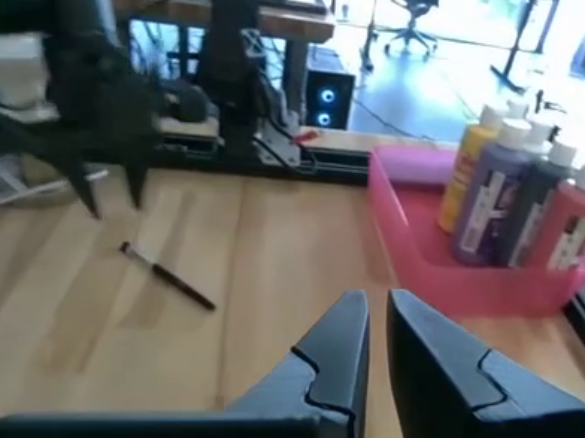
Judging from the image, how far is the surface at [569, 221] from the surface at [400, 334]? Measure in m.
Approximately 0.406 m.
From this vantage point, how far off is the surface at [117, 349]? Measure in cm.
About 40.3 cm.
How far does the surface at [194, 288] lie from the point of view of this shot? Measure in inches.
About 18.5 in from the camera.
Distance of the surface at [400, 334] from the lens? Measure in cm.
Roughly 8.9 cm from the viewpoint.
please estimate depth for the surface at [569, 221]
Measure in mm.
It's about 421 mm away.
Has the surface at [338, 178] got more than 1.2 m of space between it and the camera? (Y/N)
N
